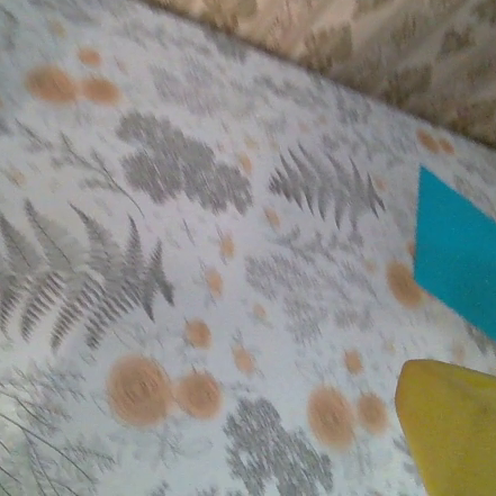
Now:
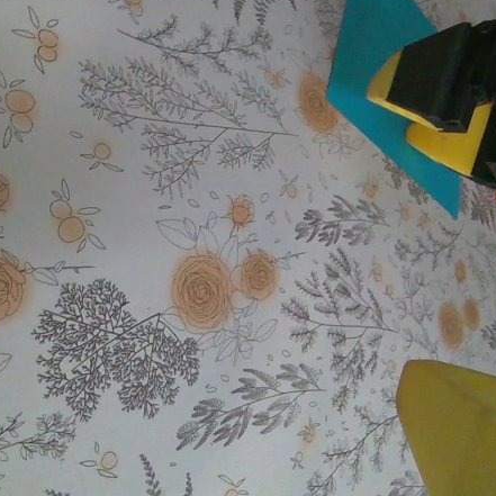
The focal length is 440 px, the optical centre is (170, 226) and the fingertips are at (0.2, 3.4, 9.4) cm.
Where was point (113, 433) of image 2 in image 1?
out of view
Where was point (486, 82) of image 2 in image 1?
out of view
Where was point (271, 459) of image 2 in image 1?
out of view
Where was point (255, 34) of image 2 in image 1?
[351, 236]
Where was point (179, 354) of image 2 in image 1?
[318, 466]
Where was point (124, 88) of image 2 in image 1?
[271, 273]
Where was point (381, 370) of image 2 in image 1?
out of view
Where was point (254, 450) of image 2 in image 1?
out of view
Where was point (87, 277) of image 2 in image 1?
[254, 396]
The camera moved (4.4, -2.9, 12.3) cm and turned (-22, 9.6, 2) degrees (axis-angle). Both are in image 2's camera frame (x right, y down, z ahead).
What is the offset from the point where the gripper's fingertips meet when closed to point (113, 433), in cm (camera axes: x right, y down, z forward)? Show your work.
In image 1: out of view, so can't triangulate
Depth by eye ≈ 19.2 cm
Right of the camera = (x - centre x) × depth / focal length = (113 - 170) × 19.2 / 440 = -2.5 cm
Down from the camera = (y - centre y) × depth / focal length = (433 - 226) × 19.2 / 440 = 9.0 cm
Offset = (right, down, depth) - fingertips = (-2.5, 9.0, 19.2) - (0.2, 3.4, 9.4) = (-2.7, 5.6, 9.8) cm
Between the fingers? no
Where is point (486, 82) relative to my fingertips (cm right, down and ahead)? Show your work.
In image 1: out of view, so can't triangulate
Depth by eye ≈ 24.9 cm
Right of the camera ≈ 18.2 cm
Down from the camera ≈ -8.3 cm
Offset = (right, down, depth) - fingertips = (18.2, -8.3, 24.9) - (0.2, 3.4, 9.4) = (18.0, -11.7, 15.5) cm
Between the fingers? no
